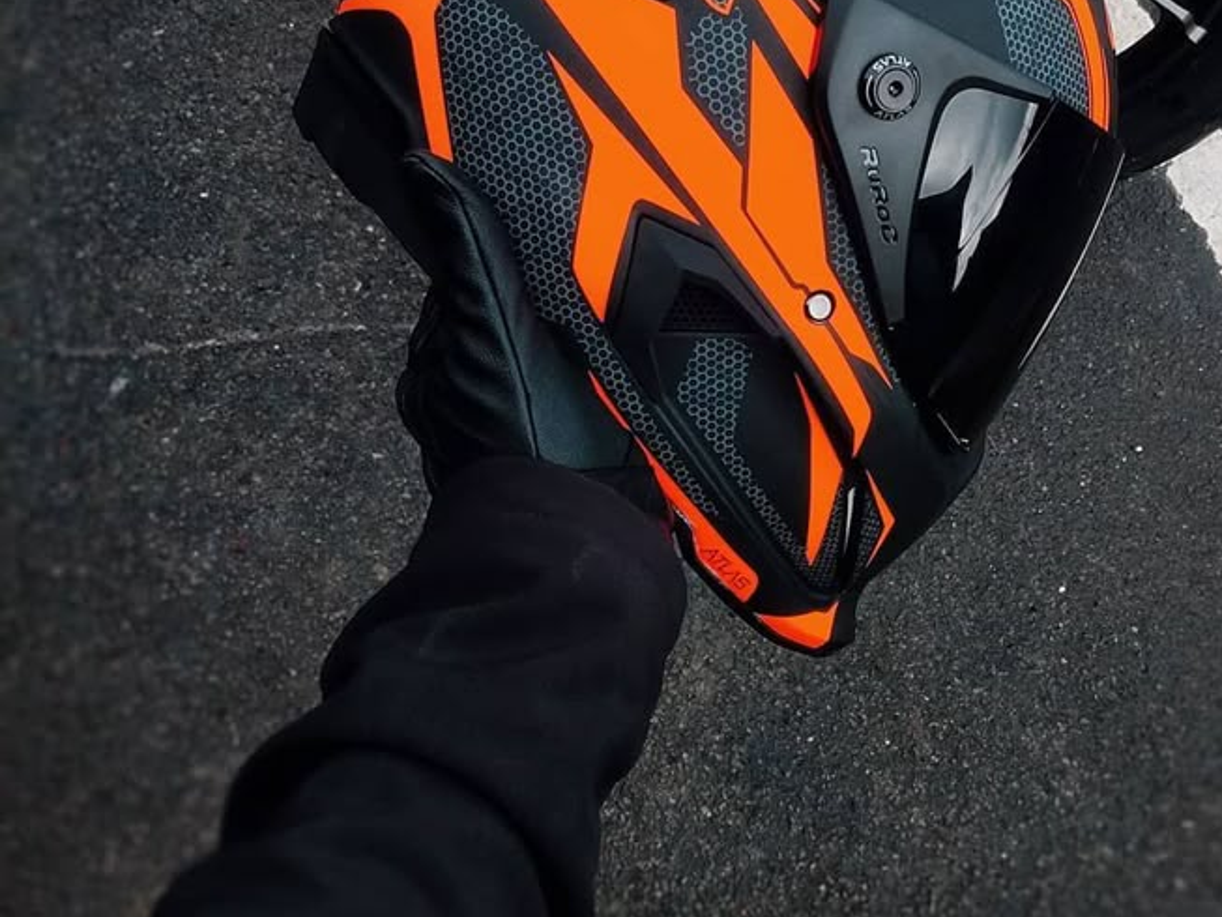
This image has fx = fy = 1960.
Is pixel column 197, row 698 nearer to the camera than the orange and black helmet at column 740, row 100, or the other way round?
orange and black helmet at column 740, row 100
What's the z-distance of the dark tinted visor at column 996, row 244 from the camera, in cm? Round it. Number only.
71
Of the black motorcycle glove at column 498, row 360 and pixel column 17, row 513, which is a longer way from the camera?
pixel column 17, row 513
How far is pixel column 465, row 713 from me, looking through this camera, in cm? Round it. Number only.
61
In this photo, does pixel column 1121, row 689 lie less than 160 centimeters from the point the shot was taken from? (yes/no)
yes
